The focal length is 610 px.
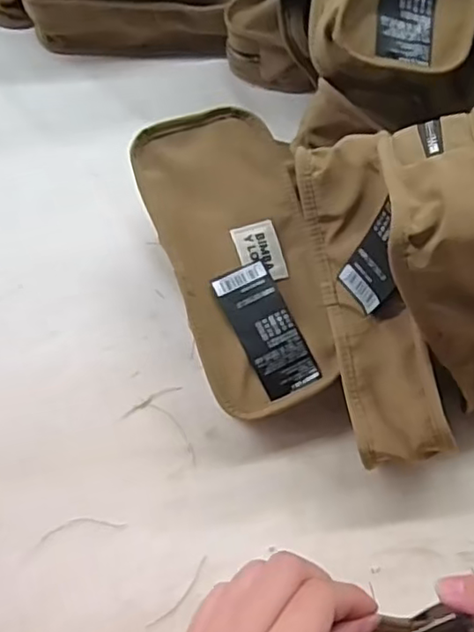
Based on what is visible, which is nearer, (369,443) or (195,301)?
(369,443)

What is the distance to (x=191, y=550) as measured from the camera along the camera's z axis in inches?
14.71

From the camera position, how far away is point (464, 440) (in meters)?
0.38

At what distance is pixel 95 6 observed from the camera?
56.0cm

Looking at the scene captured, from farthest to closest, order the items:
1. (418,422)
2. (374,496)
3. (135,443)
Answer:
1. (135,443)
2. (374,496)
3. (418,422)

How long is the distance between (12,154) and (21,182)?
0.03 meters

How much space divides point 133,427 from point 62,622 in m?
0.12

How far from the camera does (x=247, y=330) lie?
1.242ft

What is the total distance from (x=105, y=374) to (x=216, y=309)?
0.349 ft

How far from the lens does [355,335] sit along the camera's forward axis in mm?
339

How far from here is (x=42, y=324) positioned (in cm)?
47.0

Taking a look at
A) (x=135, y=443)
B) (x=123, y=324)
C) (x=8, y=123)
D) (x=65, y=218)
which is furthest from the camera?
(x=8, y=123)

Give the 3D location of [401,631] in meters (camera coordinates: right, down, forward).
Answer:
(0.073, 0.142, 0.260)

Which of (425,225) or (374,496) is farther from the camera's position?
(374,496)

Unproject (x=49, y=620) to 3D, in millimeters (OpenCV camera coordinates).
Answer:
(-105, 176, 365)

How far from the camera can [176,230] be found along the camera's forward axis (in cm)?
39.2

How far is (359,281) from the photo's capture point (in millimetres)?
335

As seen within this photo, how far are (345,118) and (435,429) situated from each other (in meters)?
0.21

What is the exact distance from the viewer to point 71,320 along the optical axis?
0.47 meters

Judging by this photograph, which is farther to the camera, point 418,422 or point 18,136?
point 18,136

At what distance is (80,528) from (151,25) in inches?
16.46

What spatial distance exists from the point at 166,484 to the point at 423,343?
0.617 feet

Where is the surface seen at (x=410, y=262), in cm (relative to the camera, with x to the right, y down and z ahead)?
(7.8, -2.4, 26.7)
